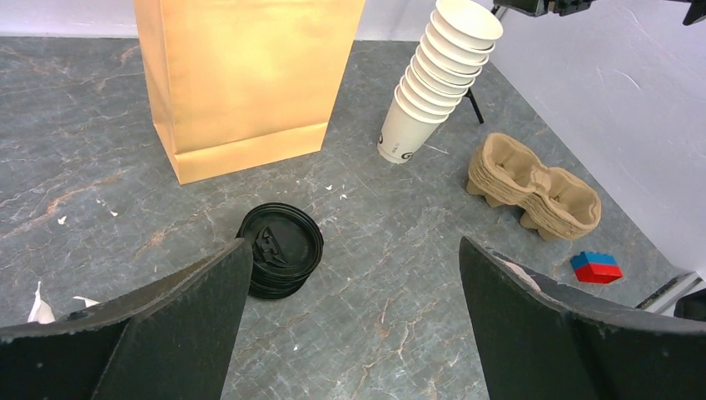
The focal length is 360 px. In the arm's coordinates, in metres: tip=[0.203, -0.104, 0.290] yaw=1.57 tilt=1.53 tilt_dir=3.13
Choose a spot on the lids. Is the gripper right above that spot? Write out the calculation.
Lids: at (291, 242)
Going straight down, the gripper lands at: (273, 379)
Gap right in the image ≈ -0.003 m
Gap up in the image ≈ 0.129 m
Image right, in the arm's axes = (cos(yaw), sin(yaw)) = (cos(1.57), sin(1.57)) = (0.001, 1.000)
Image up, in the arm's axes = (-sin(yaw), cos(yaw)) = (-1.000, 0.001)
Move = gap right × image right + gap up × image up = -0.003 × (0.001, 1.000) + 0.129 × (-1.000, 0.001) = (-0.129, -0.003) m
Goal = tip + move = (0.203, -0.104) + (-0.129, -0.003) = (0.074, -0.107) m
Distance to move = √((-0.129)² + (-0.003)²) = 0.129 m
Lined up (within 0.02 m)? 0.129 ≥ 0.02, so no
